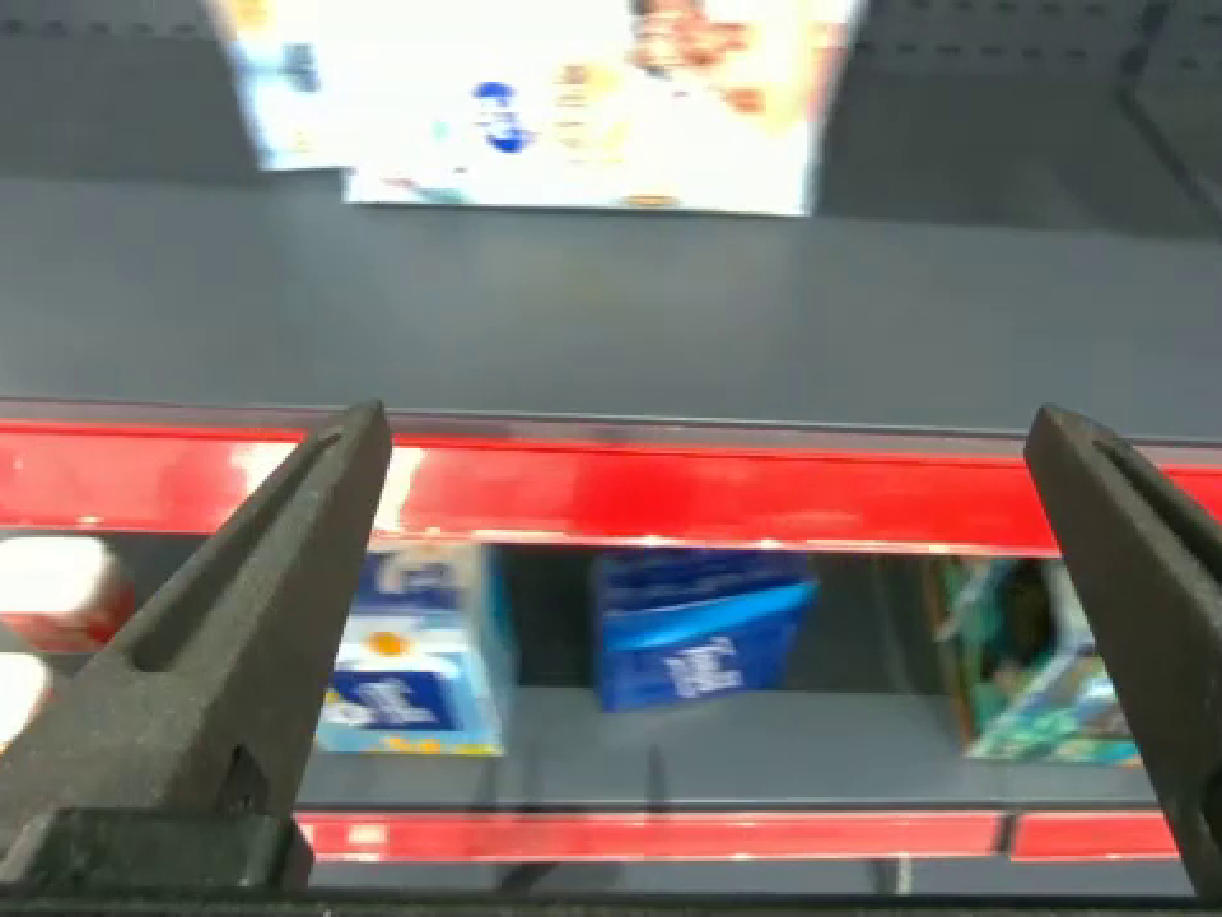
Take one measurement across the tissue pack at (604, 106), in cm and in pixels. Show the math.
True span ≈ 20.1 cm
Edges: (337, 106), (828, 106)
Apparent span = 828 - 337 = 491 px
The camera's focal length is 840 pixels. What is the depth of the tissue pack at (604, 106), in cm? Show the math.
Distance from the camera = focal length · true span / apparent span = 840 · 20.1 / 491 = 34.4 cm
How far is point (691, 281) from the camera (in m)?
0.355
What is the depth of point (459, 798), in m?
0.615
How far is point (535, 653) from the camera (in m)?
0.689
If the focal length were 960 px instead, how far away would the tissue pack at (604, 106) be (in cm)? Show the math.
Distance from the camera = focal length · true span / apparent span = 960 · 20.1 / 491 = 39.3 cm
